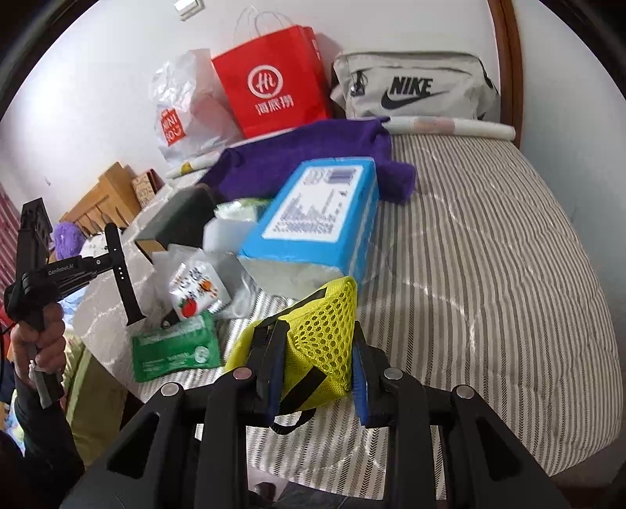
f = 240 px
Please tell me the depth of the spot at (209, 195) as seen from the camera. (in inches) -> The depth is 12.7 in.
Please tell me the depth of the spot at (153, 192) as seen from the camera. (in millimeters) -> The camera is 819 mm from the spot at (153, 192).
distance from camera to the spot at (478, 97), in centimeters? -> It's roughly 32.8 cm from the lens.
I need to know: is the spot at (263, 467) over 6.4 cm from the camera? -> Yes
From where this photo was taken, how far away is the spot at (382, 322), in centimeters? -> The camera is 18.5 cm from the spot at (382, 322).
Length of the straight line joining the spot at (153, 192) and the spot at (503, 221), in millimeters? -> Looks like 1128 mm.
